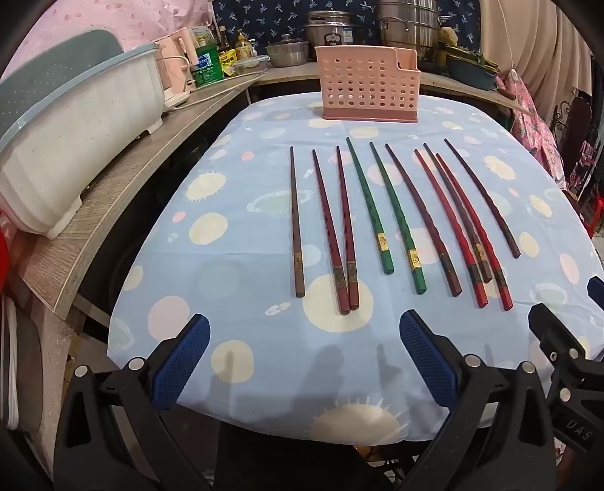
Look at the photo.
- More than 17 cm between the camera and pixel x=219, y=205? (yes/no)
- yes
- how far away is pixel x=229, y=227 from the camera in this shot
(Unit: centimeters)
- 24.1 cm
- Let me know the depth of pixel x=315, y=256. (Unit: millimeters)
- 203 mm
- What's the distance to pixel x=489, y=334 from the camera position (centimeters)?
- 13.0 cm
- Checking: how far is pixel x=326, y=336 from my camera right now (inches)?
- 6.2 in
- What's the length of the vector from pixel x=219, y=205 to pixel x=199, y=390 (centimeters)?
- 20.4 cm
